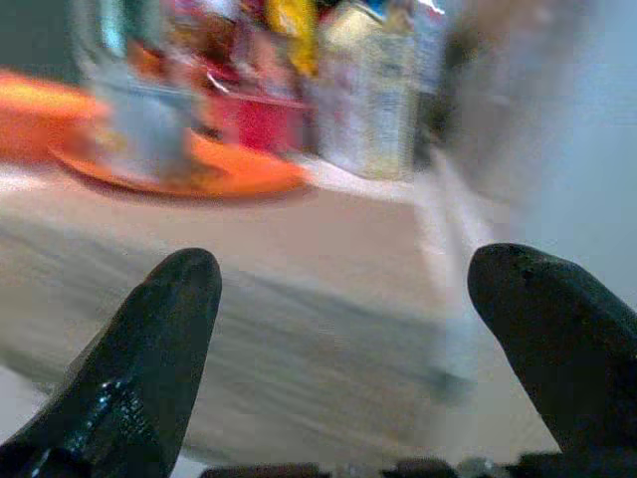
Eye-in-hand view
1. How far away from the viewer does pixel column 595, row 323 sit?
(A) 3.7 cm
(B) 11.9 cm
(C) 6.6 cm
(C)
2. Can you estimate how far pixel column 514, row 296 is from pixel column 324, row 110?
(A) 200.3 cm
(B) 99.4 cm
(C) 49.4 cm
(C)
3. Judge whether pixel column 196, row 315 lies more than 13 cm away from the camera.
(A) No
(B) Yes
(A)
